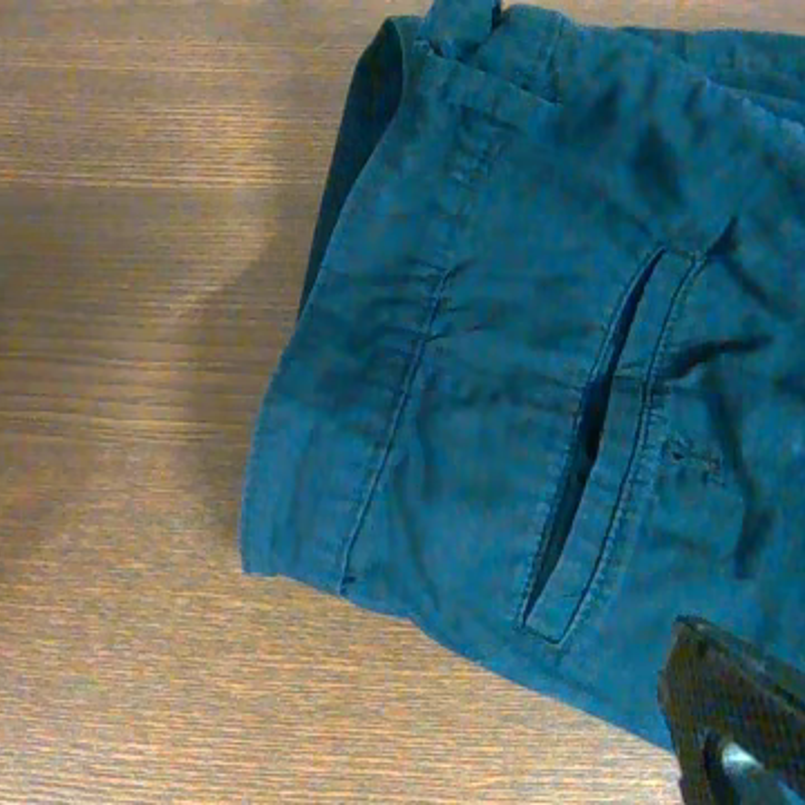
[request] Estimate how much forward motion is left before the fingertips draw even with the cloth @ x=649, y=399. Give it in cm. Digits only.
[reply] 13.3
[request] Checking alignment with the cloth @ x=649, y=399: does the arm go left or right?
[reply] right
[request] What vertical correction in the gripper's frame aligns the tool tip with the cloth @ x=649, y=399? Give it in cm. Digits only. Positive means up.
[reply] -2.5
